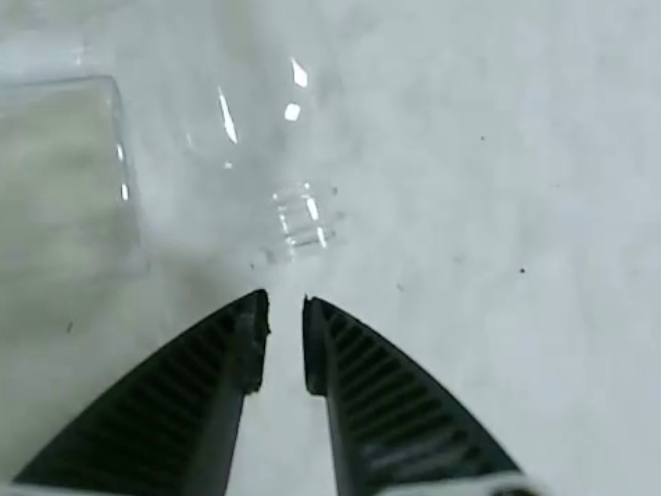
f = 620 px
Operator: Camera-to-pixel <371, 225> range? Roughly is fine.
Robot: 17 cm
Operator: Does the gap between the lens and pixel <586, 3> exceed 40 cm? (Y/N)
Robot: N
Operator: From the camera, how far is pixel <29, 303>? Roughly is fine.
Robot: 15 cm
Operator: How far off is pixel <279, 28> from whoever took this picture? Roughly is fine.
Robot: 17 cm
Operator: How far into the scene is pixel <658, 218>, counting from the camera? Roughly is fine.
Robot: 20 cm
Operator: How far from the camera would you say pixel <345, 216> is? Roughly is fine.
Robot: 17 cm
